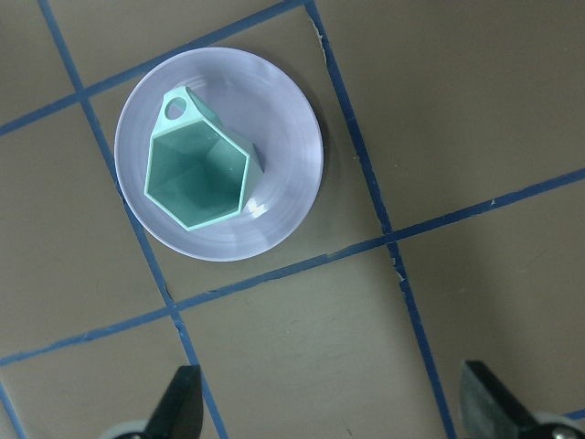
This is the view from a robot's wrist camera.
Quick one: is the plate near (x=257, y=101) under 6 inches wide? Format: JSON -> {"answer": false}
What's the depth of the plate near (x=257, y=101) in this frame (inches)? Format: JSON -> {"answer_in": 16.2}
